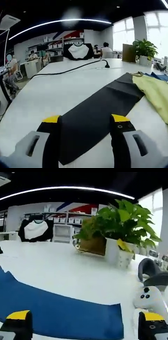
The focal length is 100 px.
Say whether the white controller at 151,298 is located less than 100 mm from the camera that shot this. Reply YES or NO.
NO
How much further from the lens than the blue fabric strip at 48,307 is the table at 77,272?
186 mm
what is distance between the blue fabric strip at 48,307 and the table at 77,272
195 mm
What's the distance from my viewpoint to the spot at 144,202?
2833 mm
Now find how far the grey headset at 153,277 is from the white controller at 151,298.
101 mm
